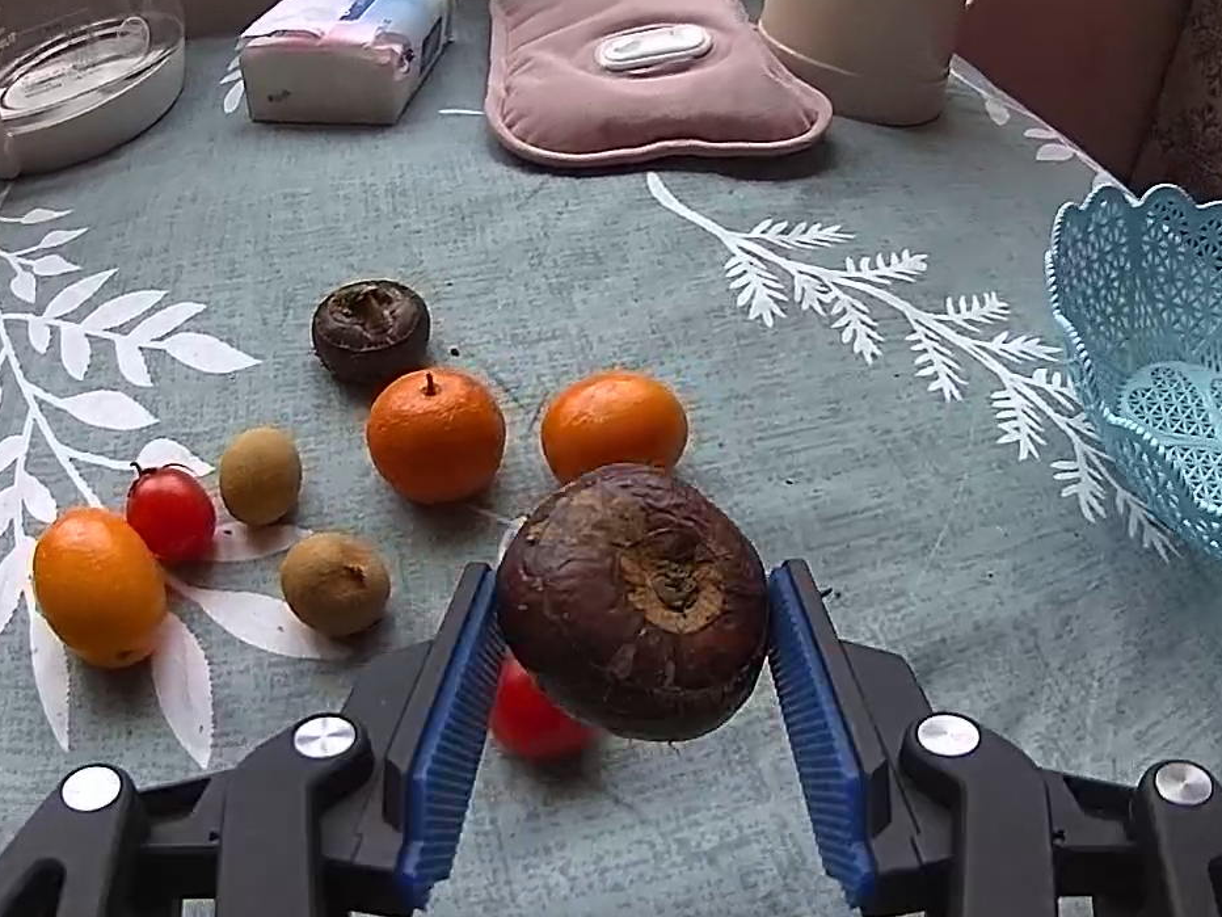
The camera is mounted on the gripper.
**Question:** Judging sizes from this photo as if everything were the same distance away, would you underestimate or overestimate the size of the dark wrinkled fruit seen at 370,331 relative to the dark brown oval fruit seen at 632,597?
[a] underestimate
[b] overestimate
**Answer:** a

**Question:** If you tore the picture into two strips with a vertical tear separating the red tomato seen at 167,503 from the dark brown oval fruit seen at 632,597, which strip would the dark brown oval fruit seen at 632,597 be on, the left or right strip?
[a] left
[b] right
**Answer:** b

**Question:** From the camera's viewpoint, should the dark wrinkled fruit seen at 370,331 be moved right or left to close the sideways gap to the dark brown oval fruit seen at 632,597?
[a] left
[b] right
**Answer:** b

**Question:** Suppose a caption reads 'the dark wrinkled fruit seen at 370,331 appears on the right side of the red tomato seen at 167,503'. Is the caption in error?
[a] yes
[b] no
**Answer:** b

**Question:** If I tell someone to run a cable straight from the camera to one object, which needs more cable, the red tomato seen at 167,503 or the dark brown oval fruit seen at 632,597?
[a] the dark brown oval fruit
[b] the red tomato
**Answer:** b

